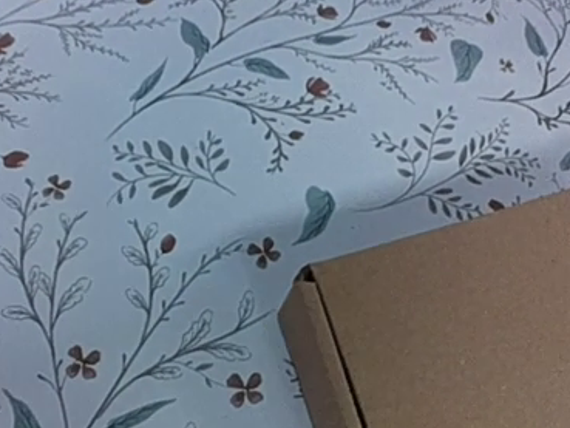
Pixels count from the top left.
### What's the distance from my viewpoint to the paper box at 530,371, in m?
Around 0.148 metres.

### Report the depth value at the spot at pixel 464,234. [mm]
I'd estimate 165 millimetres.

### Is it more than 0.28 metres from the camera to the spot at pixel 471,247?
No.

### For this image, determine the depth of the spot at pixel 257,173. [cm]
22.4 centimetres, roughly.

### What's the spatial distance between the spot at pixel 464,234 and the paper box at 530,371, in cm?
I get 4.9 centimetres.

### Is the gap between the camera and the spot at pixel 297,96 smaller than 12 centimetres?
No.

